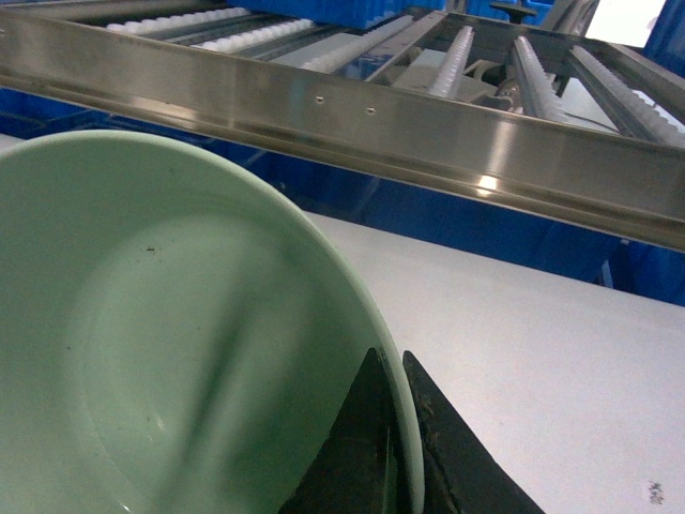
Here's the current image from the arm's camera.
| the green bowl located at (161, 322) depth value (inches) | 4.9 |
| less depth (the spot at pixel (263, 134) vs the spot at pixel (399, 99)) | spot at pixel (399, 99) |
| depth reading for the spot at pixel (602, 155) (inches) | 16.6 |
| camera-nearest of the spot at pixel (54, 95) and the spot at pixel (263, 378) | spot at pixel (263, 378) |
